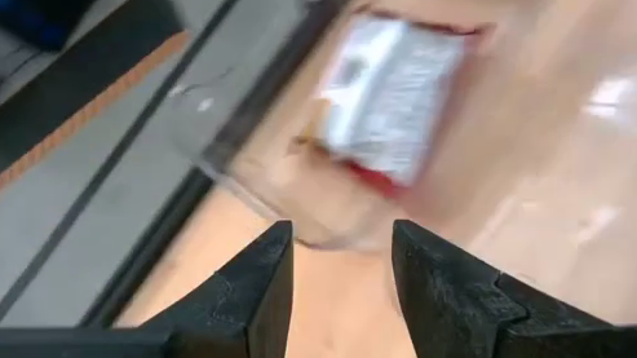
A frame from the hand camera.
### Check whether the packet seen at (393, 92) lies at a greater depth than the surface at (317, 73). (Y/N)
N.

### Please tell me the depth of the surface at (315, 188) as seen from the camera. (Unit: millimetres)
344 millimetres.

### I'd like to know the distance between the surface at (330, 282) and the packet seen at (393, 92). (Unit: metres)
0.15 metres.

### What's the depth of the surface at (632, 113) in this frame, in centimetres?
28 centimetres.

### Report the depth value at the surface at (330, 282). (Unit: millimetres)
317 millimetres.

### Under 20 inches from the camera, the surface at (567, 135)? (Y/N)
Y.

